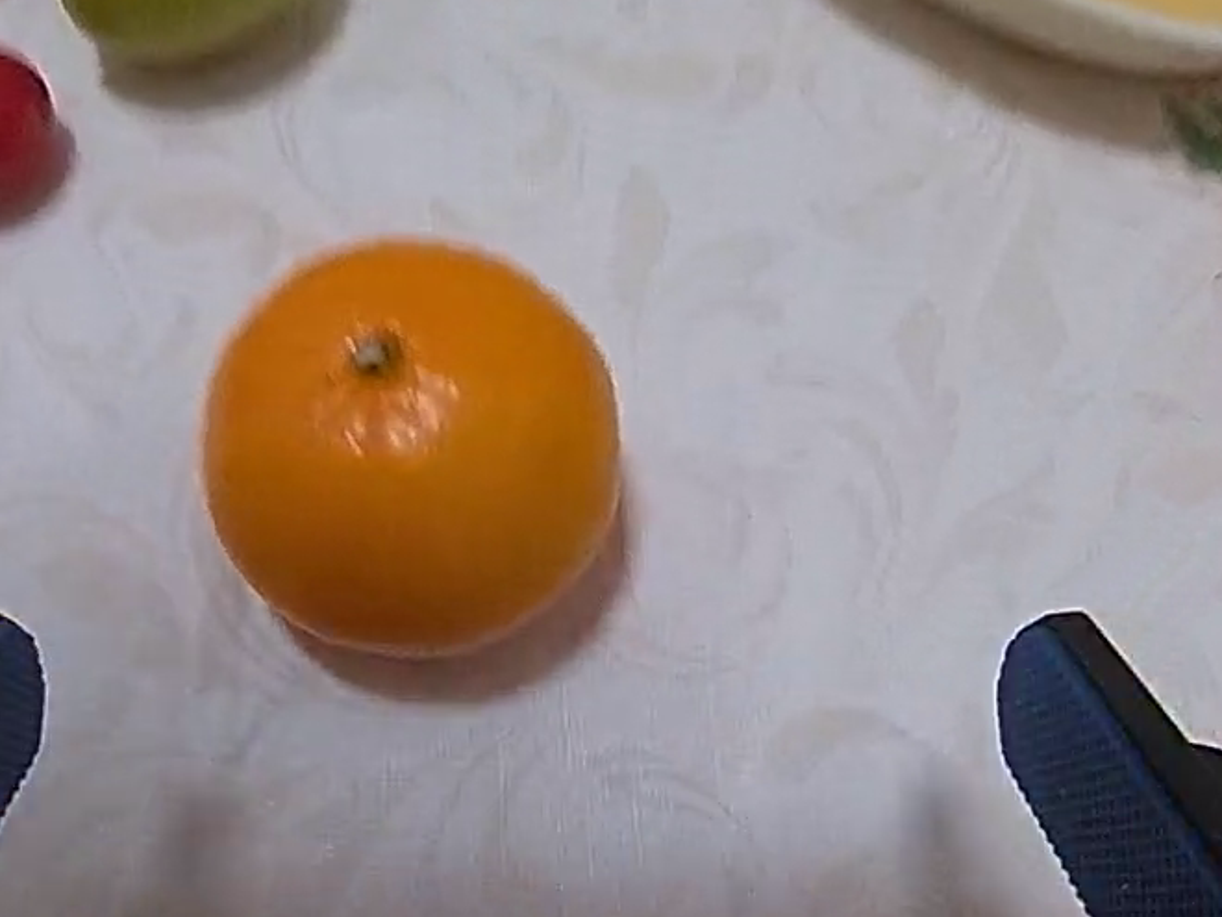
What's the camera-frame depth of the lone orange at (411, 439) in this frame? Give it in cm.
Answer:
About 13.7 cm.
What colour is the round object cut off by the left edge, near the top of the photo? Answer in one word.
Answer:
Red
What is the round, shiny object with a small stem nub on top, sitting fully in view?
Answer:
It is an orange or a similar citrus fruit.
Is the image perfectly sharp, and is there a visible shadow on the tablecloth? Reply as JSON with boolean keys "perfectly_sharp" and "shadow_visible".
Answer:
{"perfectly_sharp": false, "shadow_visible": true}
